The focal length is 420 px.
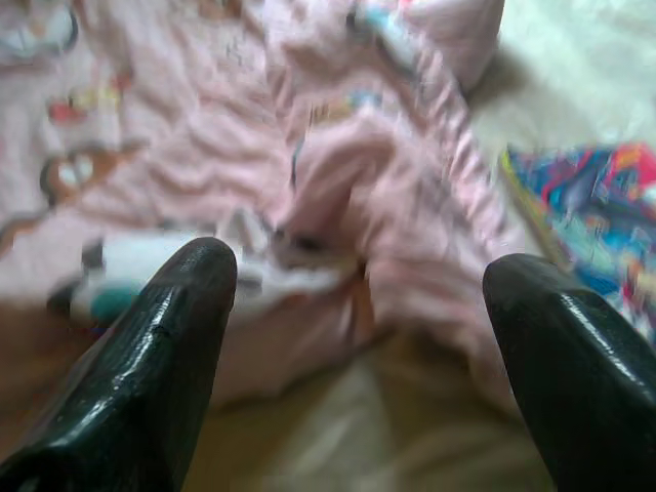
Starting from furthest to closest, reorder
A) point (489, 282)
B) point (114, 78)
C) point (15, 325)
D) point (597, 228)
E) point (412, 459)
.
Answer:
1. point (114, 78)
2. point (597, 228)
3. point (412, 459)
4. point (15, 325)
5. point (489, 282)

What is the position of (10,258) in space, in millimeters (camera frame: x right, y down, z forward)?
(-193, 7, 247)

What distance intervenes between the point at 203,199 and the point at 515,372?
0.32 m

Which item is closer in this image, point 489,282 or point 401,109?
point 489,282

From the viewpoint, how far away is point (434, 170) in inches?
11.97

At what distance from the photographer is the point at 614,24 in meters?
0.63

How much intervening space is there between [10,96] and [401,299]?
22.69 inches

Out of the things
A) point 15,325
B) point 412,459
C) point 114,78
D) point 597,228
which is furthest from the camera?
point 114,78

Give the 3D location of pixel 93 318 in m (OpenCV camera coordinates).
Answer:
(-0.129, 0.039, 0.223)

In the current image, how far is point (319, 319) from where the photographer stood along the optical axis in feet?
0.92

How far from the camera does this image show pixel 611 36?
1.990 feet

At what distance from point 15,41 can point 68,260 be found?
547 mm

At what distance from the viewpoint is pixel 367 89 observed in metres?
0.45

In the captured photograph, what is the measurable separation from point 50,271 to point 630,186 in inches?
18.47

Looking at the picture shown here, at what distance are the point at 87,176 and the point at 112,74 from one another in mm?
216

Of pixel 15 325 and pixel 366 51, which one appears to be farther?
pixel 366 51

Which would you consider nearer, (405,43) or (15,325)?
(15,325)

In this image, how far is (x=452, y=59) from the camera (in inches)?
19.20

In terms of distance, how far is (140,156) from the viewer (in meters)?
0.38

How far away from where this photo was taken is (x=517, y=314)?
8.5 centimetres

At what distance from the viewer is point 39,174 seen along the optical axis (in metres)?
0.43

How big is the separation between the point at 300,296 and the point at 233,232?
8.7 cm

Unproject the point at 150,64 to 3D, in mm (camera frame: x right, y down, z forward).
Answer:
(-248, -252, 563)
